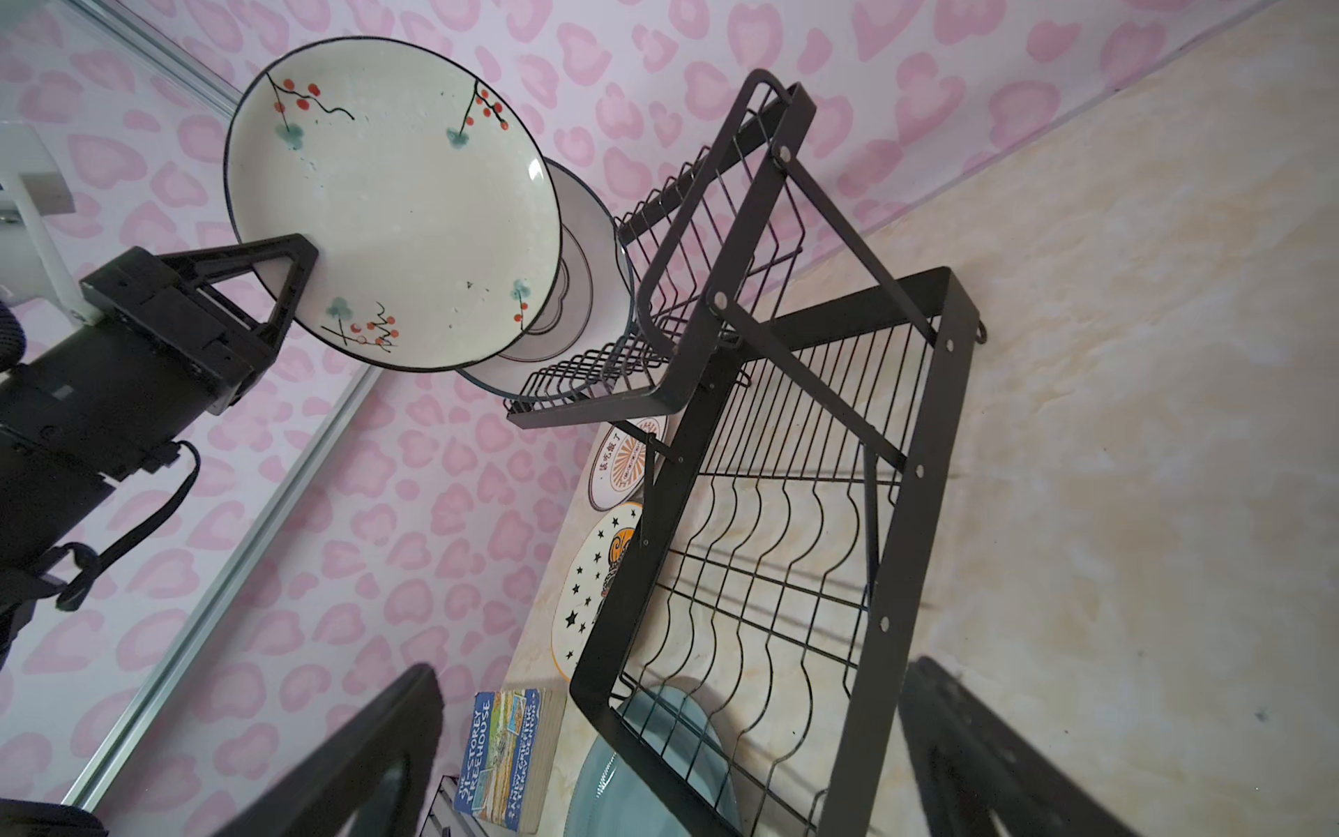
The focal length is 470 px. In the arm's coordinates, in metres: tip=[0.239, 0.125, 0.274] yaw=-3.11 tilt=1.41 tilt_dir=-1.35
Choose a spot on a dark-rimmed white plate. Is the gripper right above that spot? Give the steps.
Dark-rimmed white plate: pixel (590, 276)
Where the gripper would land: below the image
Gap right in the image ≈ -0.115 m
Gap up in the image ≈ 0.384 m
Image right, in the arm's axes = (cos(yaw), sin(yaw)) = (cos(-3.11), sin(-3.11)) = (-1.000, -0.032)
Image up, in the arm's axes = (-sin(yaw), cos(yaw)) = (0.032, -1.000)
Move = gap right * image right + gap up * image up = -0.115 * (-1.000, -0.032) + 0.384 * (0.032, -1.000) = (0.127, -0.380) m
New position = tip + move = (0.239, 0.125) + (0.127, -0.380) = (0.366, -0.255) m
Length of the move = sqrt(0.127^2 + (-0.380)^2) = 0.401 m
Lined up (within 0.02 m)? 0.401 >= 0.02, so no
